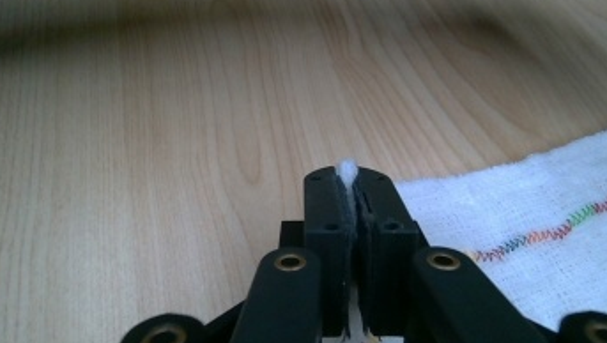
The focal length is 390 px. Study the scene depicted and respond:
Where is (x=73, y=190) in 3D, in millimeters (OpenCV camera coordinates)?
(-79, 6, 134)

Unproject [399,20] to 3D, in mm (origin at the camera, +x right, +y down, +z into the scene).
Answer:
(50, -79, 200)

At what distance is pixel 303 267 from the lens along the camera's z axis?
2.73 inches

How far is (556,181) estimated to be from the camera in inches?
6.13

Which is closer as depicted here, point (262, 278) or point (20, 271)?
point (262, 278)

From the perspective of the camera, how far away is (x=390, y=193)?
0.300ft

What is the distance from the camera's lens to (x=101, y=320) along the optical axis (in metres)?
0.12

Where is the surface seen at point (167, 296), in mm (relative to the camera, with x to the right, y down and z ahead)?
(-42, 39, 120)

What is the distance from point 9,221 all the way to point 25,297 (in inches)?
1.06

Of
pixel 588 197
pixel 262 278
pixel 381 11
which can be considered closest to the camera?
pixel 262 278

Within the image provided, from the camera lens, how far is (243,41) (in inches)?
7.05

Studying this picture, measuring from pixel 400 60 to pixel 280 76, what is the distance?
6.0 cm

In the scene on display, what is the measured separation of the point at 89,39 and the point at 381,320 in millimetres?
167

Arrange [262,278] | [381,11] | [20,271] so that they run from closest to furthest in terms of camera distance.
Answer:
[262,278] < [20,271] < [381,11]

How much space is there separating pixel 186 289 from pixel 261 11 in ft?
0.45

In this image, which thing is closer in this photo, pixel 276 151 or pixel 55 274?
pixel 55 274

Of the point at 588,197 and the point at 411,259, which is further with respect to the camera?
the point at 588,197

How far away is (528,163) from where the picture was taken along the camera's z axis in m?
0.16

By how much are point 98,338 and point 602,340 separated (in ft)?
0.40

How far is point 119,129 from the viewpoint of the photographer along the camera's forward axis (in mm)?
148

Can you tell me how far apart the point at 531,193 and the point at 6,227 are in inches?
7.32

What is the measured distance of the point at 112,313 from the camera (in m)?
0.12

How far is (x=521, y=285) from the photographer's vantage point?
0.12 meters
